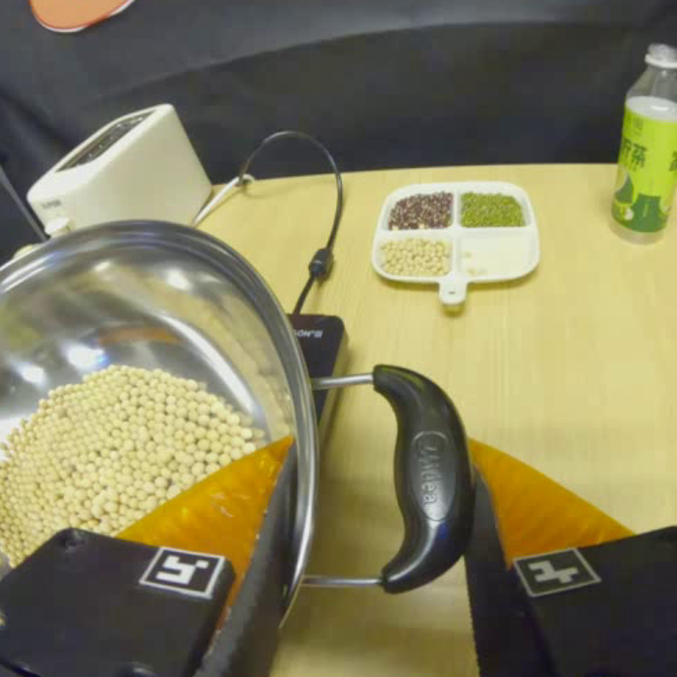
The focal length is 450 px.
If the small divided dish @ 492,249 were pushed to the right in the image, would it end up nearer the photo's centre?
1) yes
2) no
2) no
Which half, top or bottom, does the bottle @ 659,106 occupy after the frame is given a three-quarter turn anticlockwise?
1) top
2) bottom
2) bottom
